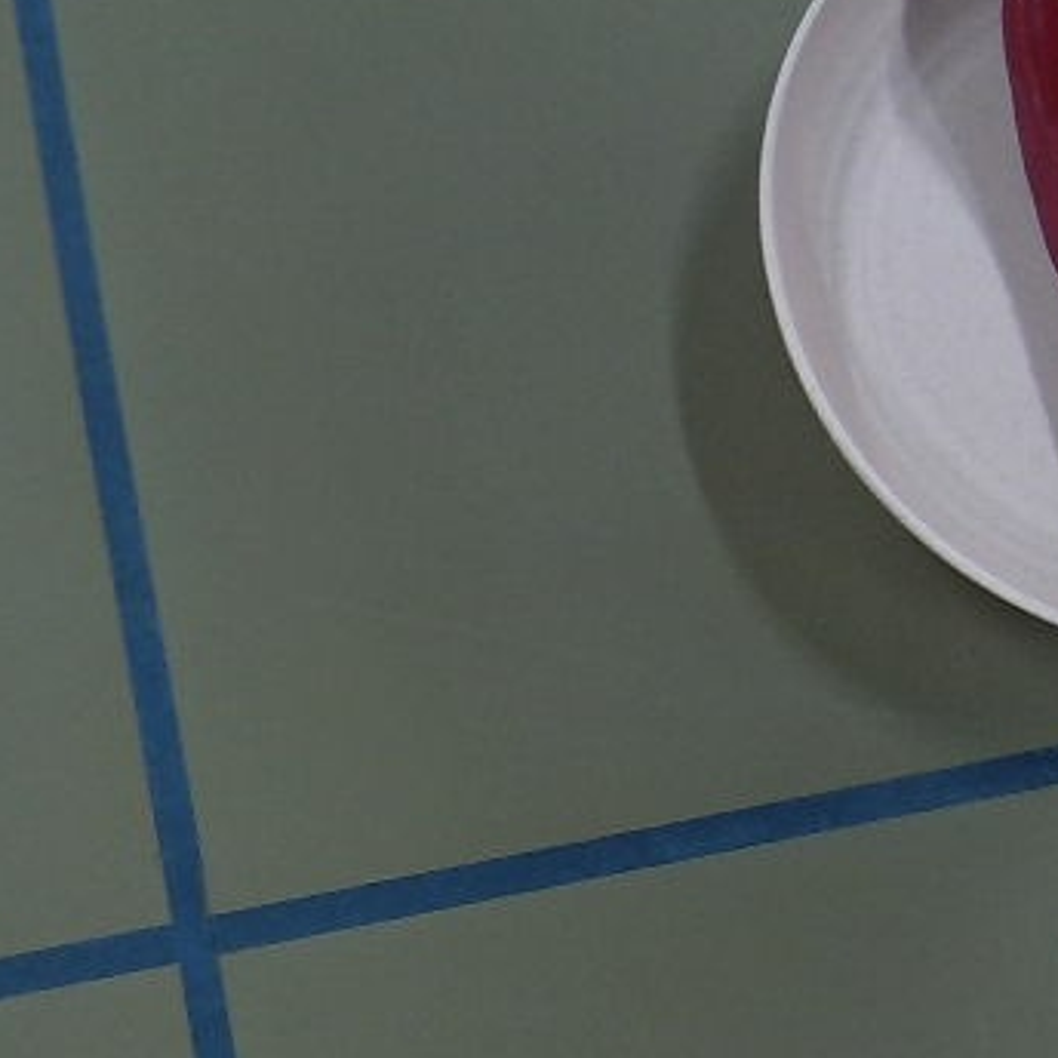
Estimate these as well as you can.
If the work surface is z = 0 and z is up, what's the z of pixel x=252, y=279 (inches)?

0.0 inches

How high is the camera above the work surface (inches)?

14.1 inches

